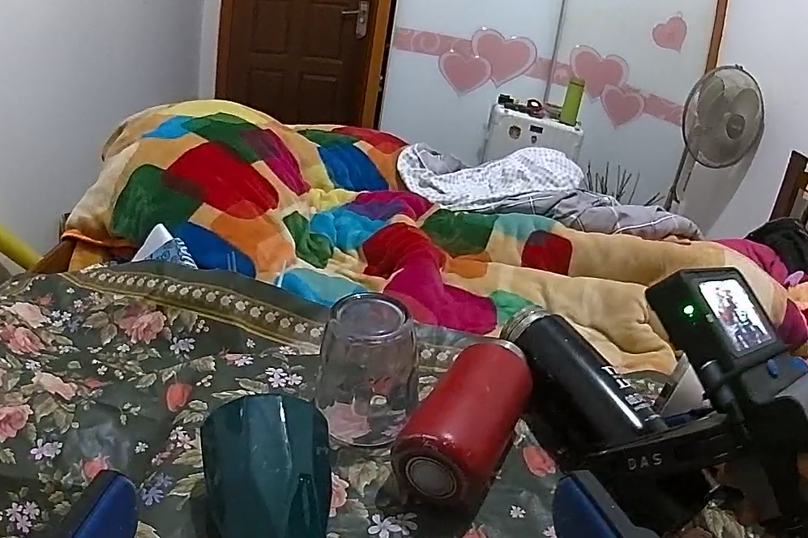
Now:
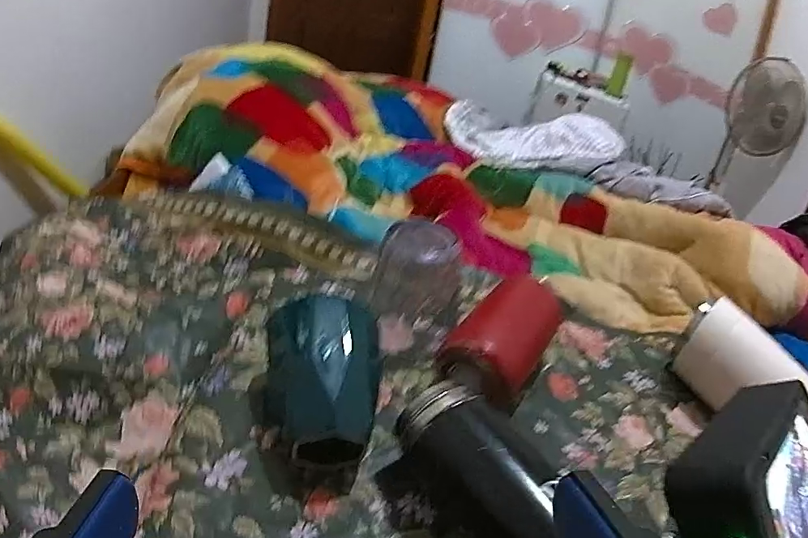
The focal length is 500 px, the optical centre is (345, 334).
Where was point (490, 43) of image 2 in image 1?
[440, 80]
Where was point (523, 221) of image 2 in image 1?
[483, 268]
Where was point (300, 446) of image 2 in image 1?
out of view
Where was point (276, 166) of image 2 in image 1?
[221, 230]
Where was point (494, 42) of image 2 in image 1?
[444, 79]
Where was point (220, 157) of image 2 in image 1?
[162, 224]
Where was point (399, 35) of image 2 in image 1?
[347, 79]
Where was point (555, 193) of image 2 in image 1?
[515, 234]
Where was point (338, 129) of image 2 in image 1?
[285, 185]
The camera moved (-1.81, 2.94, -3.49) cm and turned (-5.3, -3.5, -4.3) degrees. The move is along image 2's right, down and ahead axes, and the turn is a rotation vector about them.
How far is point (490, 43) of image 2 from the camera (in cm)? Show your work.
Match in image 1: (440, 80)
Lens distortion: too large to triangulate
Estimated depth ≈ 179.0 cm
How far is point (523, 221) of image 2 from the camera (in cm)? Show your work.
Match in image 1: (483, 268)
Lens distortion: too large to triangulate
Estimated depth ≈ 73.6 cm
